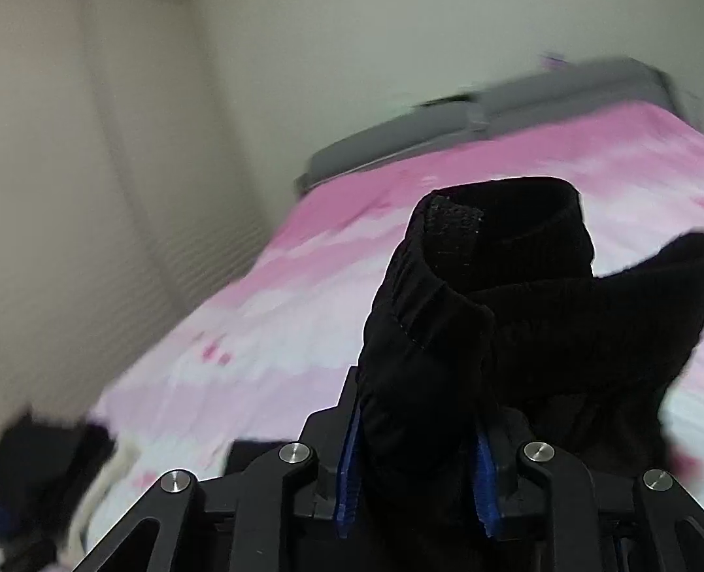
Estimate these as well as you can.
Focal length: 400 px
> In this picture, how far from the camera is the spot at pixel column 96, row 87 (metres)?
Around 1.38 metres
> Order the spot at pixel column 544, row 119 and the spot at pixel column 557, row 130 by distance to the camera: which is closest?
The spot at pixel column 557, row 130
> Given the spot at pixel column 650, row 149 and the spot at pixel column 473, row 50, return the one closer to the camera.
The spot at pixel column 650, row 149
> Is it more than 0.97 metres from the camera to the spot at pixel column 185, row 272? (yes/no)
Yes
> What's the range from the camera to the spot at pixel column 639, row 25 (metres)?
Around 1.32 metres
